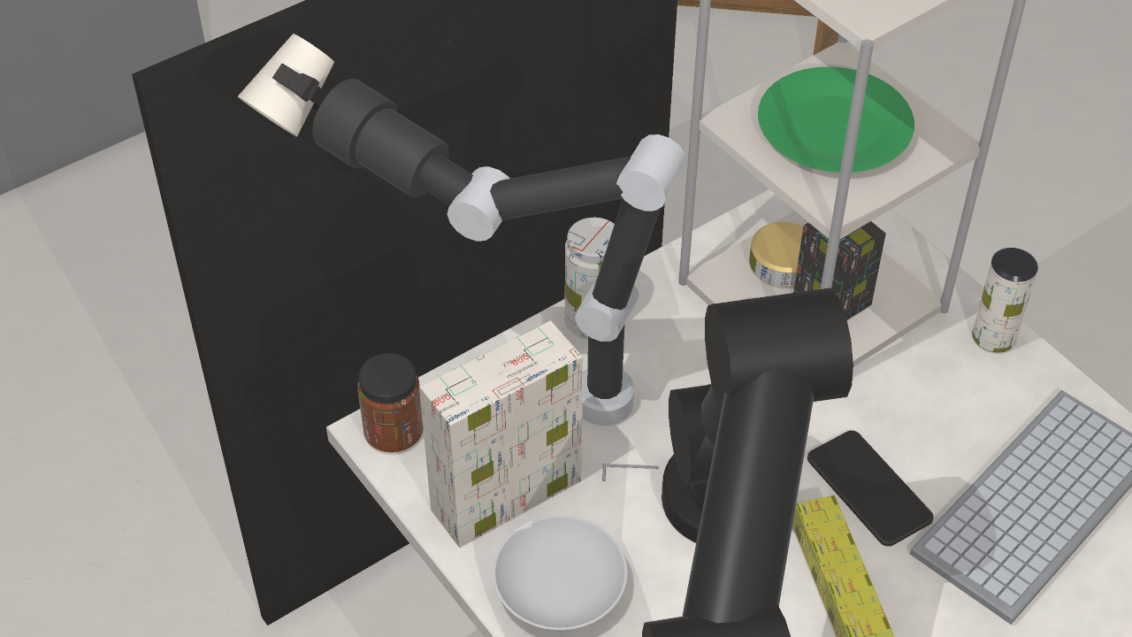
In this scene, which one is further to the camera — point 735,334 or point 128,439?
point 128,439

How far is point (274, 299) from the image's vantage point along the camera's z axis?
2374 millimetres

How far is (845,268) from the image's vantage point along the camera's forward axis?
2.04 metres

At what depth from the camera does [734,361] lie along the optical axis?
5.121ft

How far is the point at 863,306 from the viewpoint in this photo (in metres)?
2.13

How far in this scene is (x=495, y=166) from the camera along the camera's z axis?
2481 millimetres

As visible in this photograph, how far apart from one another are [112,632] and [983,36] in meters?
2.23

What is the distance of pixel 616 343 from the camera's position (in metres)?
1.95

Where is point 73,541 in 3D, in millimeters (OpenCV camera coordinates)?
(-831, 376, 2983)

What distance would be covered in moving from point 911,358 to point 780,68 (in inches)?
70.00

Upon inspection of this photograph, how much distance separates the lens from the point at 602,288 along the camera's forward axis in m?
1.88

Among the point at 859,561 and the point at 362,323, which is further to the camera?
the point at 362,323

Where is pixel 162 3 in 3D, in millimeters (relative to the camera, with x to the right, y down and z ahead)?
(-791, -616, 3462)

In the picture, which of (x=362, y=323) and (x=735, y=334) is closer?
(x=735, y=334)

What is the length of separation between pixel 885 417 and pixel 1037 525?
217 millimetres

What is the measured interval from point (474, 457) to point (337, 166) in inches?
23.85

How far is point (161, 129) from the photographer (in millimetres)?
2061
